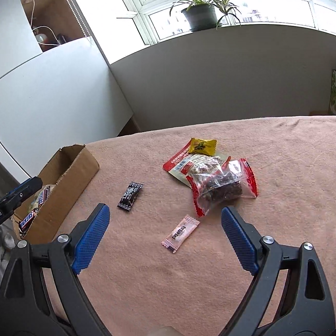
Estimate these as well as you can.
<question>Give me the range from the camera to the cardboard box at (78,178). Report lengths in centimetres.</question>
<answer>Approximately 29.0 centimetres.</answer>
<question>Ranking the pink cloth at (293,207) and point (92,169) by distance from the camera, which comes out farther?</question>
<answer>Point (92,169).</answer>
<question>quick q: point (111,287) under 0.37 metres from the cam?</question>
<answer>Yes.</answer>
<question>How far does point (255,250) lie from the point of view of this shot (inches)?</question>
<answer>Approximately 2.5 inches.</answer>
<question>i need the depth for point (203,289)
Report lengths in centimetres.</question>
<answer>Approximately 12.3 centimetres.</answer>
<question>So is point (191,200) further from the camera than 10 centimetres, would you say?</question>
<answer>Yes.</answer>
